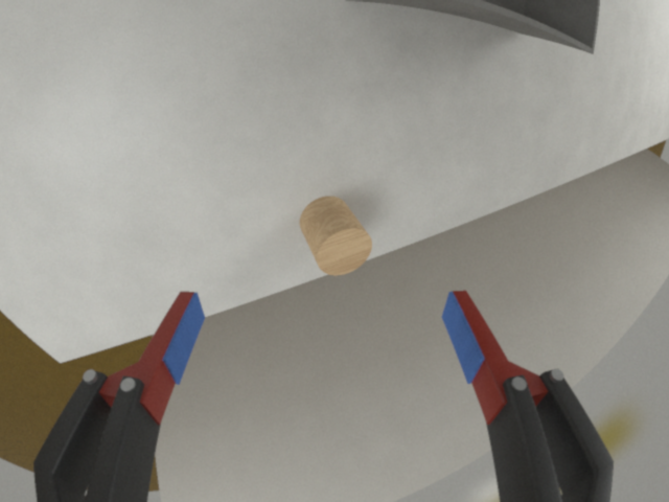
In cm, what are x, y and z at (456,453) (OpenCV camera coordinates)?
(16.0, 26.0, 31.9)

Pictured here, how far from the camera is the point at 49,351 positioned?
21.4 centimetres

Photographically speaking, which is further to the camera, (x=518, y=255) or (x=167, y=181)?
(x=518, y=255)

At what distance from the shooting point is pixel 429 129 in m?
0.22

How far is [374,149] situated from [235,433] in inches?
15.98

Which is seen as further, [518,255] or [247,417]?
[518,255]

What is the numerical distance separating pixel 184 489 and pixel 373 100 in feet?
1.67

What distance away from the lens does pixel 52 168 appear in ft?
0.44

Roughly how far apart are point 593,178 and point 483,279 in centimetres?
63.1

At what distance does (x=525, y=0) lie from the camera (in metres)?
0.16

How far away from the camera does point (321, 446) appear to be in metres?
0.35

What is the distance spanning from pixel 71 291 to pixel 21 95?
16.1 cm

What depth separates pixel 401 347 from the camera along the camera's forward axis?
44.7 cm

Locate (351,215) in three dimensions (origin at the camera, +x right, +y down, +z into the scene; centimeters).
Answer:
(1.2, -2.4, 21.4)

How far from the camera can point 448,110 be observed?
21.5cm

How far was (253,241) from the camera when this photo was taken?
0.23m

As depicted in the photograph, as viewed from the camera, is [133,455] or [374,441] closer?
[133,455]

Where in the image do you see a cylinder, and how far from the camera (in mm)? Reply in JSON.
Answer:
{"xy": [335, 235], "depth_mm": 197}
